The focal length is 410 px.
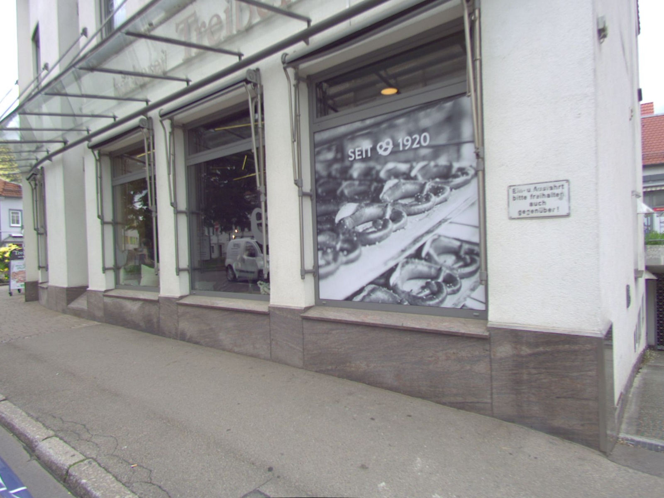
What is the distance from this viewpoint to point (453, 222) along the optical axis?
351cm

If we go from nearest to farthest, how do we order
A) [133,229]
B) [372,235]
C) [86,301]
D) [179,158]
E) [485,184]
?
[485,184], [372,235], [179,158], [133,229], [86,301]

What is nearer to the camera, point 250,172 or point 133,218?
point 250,172

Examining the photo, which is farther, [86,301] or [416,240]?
[86,301]

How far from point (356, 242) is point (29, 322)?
7058 mm

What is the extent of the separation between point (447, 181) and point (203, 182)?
3.86 meters

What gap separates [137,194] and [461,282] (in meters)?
6.42

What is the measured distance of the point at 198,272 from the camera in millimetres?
5897

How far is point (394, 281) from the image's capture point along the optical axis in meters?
3.82

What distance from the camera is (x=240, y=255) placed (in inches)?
242

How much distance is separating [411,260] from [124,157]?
6.19 meters

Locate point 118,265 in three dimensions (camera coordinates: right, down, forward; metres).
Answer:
(-3.87, 0.29, 7.33)

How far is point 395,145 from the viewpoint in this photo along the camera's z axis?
150 inches

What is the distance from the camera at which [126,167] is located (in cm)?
749

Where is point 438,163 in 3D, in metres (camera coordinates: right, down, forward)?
(0.89, -0.70, 3.53)

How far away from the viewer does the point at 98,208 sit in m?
7.10

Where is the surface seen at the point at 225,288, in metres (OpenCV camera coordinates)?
(-1.45, 0.52, 5.58)

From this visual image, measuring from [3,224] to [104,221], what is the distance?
3639 cm

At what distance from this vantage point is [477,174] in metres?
3.36

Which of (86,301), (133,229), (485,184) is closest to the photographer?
(485,184)

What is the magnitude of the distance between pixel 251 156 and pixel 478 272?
2603mm

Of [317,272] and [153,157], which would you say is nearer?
[317,272]

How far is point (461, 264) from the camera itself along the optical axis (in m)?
3.46
